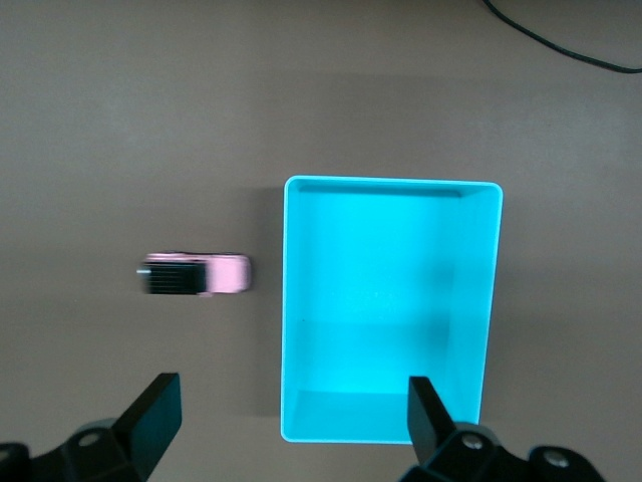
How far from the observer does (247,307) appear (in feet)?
1.801

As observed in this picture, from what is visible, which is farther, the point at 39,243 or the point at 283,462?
the point at 283,462

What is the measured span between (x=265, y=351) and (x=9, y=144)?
446mm

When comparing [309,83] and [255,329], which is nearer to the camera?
[309,83]

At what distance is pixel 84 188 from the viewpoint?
525 mm

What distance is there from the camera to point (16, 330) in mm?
552

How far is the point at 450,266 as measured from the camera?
540 mm

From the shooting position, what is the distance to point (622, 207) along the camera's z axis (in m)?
0.533

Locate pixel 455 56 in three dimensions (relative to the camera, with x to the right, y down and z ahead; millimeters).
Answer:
(173, -243, 504)

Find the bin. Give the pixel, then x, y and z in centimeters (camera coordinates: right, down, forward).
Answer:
(472, 301), at (18.3, 7.3, 47.5)

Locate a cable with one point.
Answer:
[586, 59]

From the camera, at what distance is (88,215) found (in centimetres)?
53.0

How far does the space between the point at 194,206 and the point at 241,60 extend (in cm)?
20.2

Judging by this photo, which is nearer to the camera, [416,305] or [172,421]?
[172,421]

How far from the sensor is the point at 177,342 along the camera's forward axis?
1.824ft

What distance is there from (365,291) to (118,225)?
354 mm

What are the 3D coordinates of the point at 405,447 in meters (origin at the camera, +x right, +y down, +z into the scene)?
(0.124, 0.307, 0.579)

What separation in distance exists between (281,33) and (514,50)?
30.5 centimetres

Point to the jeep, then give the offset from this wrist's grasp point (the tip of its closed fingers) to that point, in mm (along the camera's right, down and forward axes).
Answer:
[197, 274], offset (-140, -21, 301)

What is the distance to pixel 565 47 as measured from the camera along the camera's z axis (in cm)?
50.3
